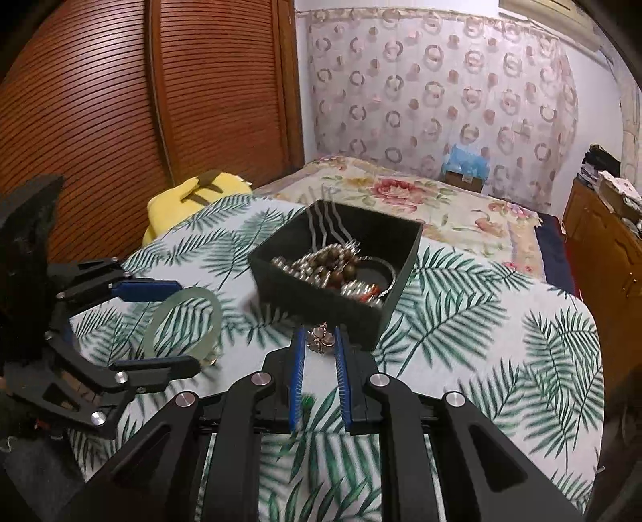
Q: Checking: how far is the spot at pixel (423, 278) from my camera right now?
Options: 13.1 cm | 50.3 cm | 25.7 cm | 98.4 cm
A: 25.7 cm
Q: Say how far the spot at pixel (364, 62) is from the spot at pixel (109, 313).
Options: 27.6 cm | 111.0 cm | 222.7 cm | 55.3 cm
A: 222.7 cm
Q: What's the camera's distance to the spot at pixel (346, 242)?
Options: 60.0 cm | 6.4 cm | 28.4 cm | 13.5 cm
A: 28.4 cm
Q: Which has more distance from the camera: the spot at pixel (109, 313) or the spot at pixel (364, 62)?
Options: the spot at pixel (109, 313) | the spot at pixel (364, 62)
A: the spot at pixel (364, 62)
